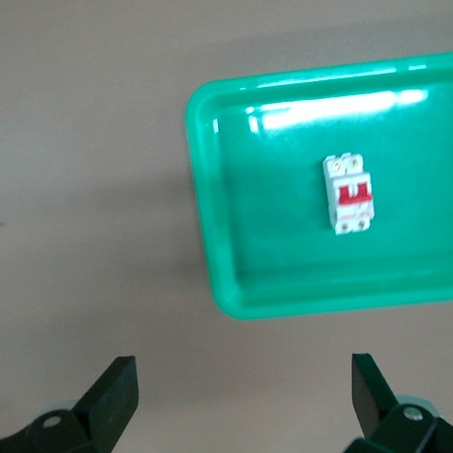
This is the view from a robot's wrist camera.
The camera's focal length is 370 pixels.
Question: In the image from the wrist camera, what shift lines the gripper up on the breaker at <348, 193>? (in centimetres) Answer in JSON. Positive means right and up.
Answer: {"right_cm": 9.0, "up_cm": 7.0}

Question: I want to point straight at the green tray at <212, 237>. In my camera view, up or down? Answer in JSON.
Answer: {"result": "up"}

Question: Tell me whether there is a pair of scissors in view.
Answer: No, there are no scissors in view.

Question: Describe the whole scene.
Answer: A shiny green tray with rounded corners lies on a plain greyish-beige surface, running off the right edge of the photo. A small white circuit breaker with a red switch sits in the tray. Two black gripper fingers reach in from the bottom corners.

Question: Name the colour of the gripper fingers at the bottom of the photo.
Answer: Black

